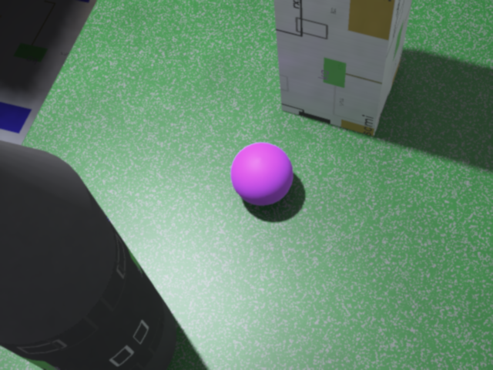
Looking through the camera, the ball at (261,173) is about 17 inches away.
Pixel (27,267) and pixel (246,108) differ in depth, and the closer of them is pixel (27,267).
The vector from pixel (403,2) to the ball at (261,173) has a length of 5 inches.
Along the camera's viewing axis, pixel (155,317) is 15 inches out.
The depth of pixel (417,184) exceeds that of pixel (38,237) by 9 inches.
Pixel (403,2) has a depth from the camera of 16 inches.
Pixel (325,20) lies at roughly 15 inches from the camera.
